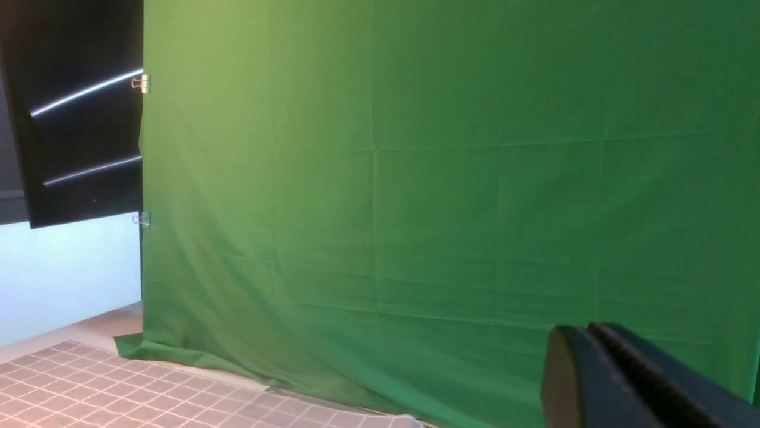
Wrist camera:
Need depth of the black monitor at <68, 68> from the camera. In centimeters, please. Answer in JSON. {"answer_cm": 102.3}
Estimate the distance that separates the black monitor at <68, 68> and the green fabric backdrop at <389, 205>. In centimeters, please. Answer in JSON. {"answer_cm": 69.6}
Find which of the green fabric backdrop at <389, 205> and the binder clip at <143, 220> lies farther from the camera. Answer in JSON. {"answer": "binder clip"}
